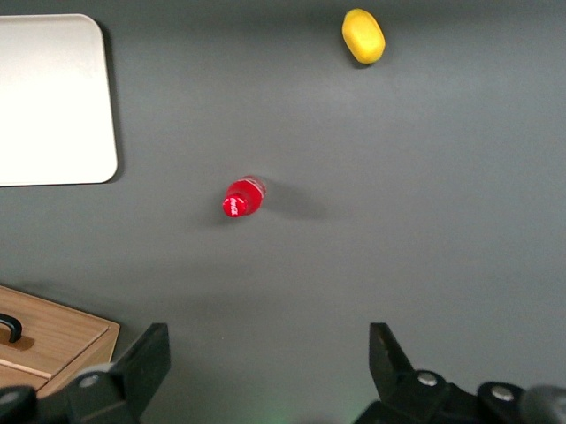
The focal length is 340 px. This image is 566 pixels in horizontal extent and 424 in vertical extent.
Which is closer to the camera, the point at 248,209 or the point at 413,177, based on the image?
the point at 248,209

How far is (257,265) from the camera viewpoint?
619 mm

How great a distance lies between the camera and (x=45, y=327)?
21.74 inches

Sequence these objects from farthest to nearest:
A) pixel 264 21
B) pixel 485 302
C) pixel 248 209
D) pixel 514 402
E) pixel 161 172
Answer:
pixel 485 302 → pixel 161 172 → pixel 264 21 → pixel 248 209 → pixel 514 402

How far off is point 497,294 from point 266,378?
46.5cm

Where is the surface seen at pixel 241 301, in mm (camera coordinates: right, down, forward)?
(-84, 166, 631)

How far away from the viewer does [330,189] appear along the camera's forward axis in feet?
1.95

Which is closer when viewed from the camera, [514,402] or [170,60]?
[514,402]

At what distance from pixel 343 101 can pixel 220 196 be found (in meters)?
0.27

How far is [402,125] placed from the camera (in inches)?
22.71

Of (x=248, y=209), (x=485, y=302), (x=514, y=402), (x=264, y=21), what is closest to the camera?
(x=514, y=402)

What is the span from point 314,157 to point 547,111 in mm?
404

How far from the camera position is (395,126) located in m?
0.58

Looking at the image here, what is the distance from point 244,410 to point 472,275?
511mm

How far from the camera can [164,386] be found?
661 mm

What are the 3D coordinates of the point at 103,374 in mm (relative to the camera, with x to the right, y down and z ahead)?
(-55, 49, 101)

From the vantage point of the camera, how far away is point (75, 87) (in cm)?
56.3

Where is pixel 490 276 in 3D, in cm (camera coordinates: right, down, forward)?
(37.4, 11.8, 62.3)

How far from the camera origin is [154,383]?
0.407ft

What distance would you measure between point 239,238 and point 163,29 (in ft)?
1.21

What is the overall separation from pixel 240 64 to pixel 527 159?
51.8 cm

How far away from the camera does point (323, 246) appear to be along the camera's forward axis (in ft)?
2.01

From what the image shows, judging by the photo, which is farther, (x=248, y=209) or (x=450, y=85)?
(x=450, y=85)
